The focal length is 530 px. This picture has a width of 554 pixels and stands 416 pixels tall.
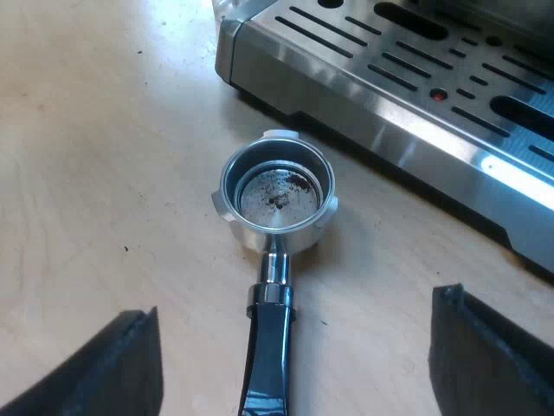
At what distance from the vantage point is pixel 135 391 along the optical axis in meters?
0.10

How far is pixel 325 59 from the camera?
13.47 inches

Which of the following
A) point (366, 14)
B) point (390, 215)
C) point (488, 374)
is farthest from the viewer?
point (366, 14)

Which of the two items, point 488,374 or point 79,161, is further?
point 79,161

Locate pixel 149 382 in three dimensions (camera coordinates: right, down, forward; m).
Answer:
(-0.027, 0.033, 0.107)

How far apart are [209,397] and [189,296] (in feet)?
0.20

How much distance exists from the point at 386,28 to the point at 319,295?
0.19 meters

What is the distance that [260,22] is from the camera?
1.192 feet

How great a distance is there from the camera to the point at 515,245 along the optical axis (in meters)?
0.30

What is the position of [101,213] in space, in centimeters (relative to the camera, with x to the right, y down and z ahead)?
(-11.8, -0.3, 34.3)

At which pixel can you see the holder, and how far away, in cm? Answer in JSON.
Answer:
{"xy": [278, 195], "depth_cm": 29.4}

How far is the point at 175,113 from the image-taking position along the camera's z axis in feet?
1.30

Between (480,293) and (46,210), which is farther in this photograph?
(46,210)

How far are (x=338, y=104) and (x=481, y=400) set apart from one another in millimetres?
264

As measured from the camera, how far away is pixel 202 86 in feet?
1.35

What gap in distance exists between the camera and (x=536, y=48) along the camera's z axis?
1.133 ft

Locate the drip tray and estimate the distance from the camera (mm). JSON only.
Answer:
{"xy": [408, 79], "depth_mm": 330}

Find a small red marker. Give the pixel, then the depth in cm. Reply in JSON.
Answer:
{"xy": [438, 96], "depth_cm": 32.5}

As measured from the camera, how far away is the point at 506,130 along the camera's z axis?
11.92 inches

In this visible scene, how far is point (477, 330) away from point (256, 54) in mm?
301
